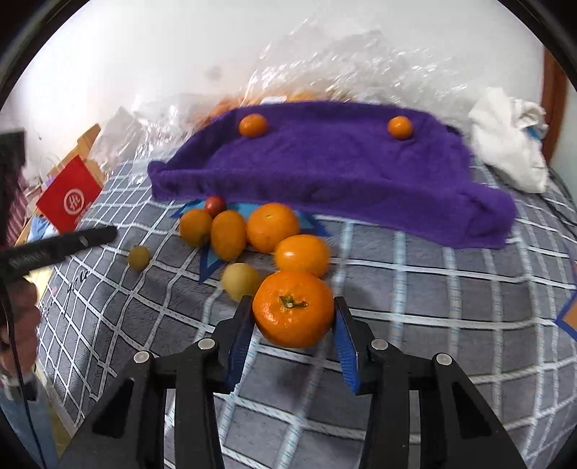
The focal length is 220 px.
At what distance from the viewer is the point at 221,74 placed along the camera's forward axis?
400 mm

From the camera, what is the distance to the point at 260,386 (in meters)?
0.111

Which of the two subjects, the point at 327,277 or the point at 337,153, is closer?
the point at 327,277

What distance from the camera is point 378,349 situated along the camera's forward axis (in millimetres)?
70

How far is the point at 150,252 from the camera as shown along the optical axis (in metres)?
0.194

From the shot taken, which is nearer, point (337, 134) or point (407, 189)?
point (407, 189)

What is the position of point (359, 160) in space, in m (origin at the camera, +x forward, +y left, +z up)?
(0.225, -0.073, 0.093)

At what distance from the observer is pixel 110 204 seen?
290 millimetres

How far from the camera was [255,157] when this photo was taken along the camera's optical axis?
0.262 m

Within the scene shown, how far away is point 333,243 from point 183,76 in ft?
1.967

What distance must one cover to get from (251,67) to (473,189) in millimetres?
444

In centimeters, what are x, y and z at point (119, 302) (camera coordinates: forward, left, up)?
(16.1, 16.7, -5.5)

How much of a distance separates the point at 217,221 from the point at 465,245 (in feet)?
0.663

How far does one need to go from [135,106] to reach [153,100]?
0.100 m

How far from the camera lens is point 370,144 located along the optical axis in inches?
9.64

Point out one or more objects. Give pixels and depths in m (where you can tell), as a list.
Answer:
- pale yellow fruit (240, 281): 0.140 m
- red box (69, 198)
- grey blanket (415, 299): 0.128 m
- bright orange mandarin (293, 309): 0.096 m
- purple towel (325, 169)

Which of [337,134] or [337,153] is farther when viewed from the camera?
[337,134]

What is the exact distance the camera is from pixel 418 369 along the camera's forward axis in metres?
0.061
